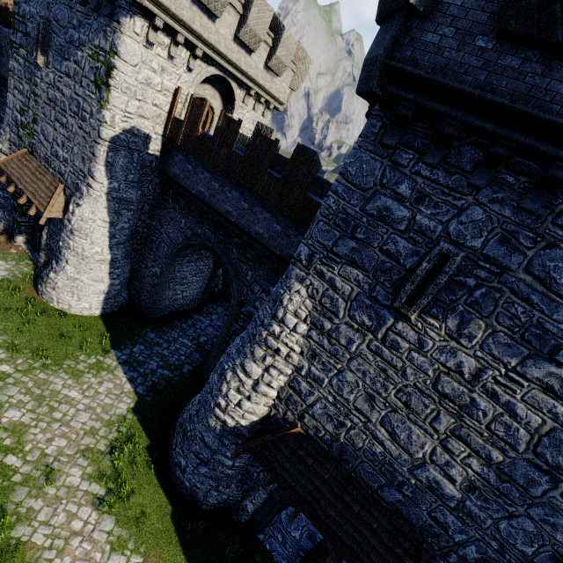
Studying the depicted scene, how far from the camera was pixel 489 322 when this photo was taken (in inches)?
235

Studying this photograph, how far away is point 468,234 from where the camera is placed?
5938 millimetres

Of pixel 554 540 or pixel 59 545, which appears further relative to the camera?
pixel 59 545

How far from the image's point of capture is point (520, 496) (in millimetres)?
6109

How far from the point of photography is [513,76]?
4.90 m

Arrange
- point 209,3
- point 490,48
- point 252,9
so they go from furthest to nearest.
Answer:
point 252,9 → point 209,3 → point 490,48

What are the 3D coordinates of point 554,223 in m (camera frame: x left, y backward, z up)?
(-5.09, -5.25, 1.09)

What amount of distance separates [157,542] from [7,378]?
27.4 feet

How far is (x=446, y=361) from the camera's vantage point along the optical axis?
647 cm

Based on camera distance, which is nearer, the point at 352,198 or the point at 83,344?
the point at 352,198

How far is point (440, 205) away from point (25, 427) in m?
14.8

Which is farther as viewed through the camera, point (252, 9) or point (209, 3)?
point (252, 9)

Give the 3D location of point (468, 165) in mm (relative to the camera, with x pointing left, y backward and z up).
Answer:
(-3837, -5777, 2374)

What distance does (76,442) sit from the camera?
10.3 metres

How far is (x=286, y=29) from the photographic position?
14.2 m

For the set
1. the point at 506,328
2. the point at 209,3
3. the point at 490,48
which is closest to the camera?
the point at 490,48

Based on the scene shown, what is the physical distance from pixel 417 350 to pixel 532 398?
2250mm

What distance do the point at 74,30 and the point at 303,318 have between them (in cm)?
1528

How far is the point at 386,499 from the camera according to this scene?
7660 mm

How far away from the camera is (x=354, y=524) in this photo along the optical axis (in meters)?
7.60

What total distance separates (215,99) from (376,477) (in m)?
18.3

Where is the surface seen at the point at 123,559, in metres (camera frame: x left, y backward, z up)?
(4.71, -8.40, -8.28)

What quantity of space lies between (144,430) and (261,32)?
18638mm
